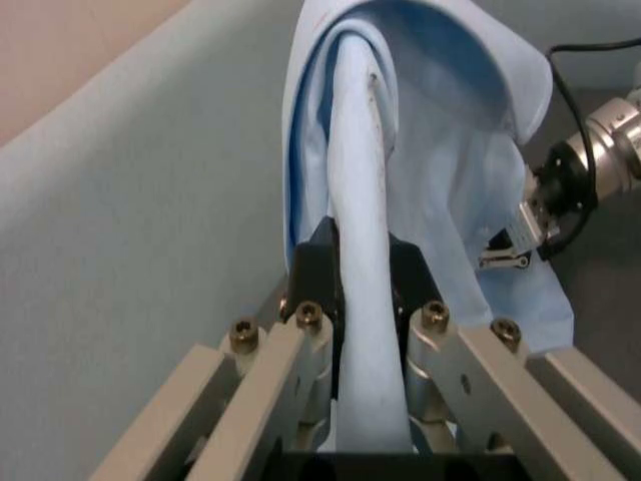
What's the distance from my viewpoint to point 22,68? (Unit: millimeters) 430
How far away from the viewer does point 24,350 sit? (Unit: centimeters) 39.2
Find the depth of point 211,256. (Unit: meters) 0.559
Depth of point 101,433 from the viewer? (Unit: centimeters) 48.0
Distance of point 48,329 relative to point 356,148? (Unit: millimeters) 466
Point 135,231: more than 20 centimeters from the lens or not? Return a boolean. true
